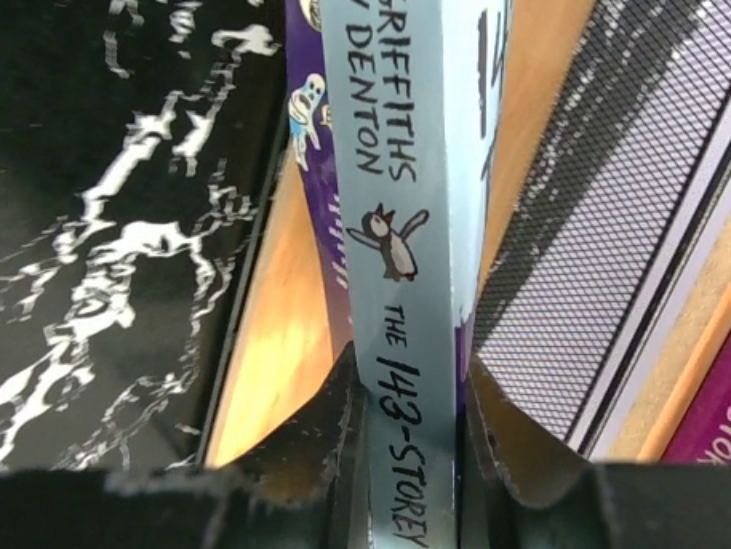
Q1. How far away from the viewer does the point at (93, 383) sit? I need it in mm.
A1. Roughly 243 millimetres.

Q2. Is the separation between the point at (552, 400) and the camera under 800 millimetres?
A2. Yes.

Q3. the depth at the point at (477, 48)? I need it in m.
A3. Roughly 0.082 metres.

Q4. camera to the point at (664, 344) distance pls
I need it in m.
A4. Roughly 0.144 metres.

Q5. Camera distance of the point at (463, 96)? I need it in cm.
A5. Roughly 8.1 centimetres.

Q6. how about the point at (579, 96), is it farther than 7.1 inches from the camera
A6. Yes.

